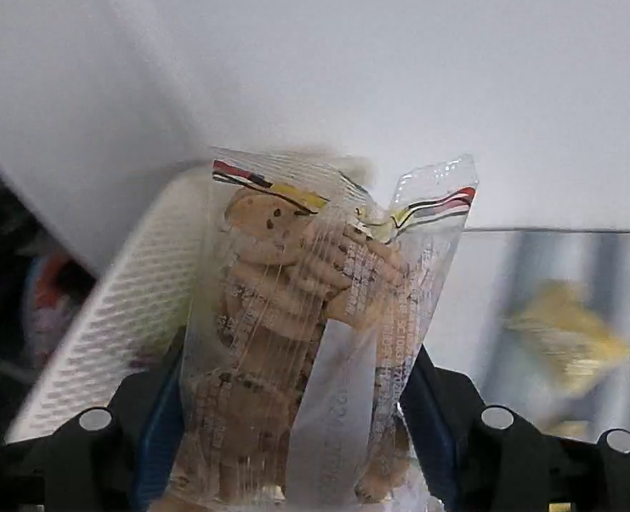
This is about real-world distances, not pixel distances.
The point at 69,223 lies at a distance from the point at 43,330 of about 20 inches.
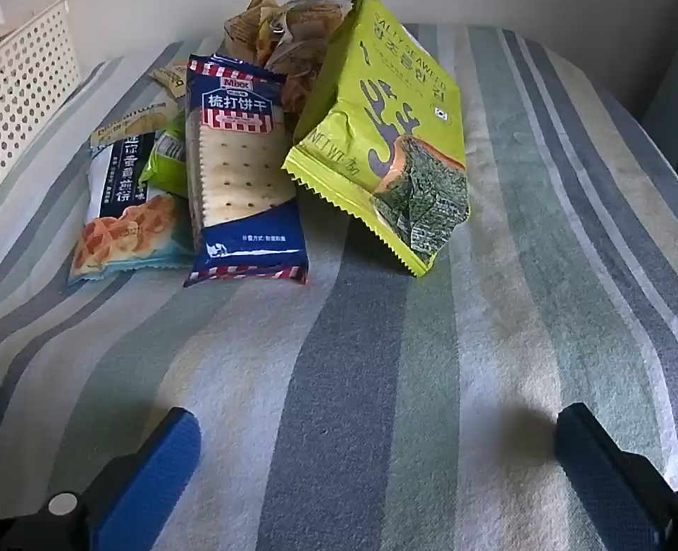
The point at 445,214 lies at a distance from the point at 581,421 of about 4 inches.
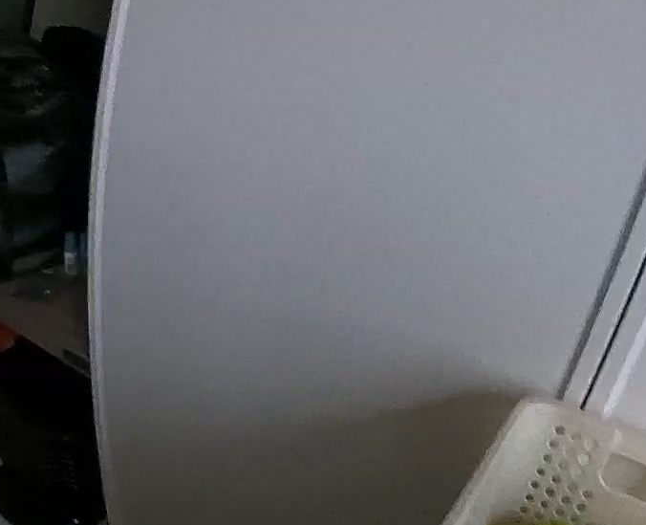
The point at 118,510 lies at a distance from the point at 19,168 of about 18 inches.
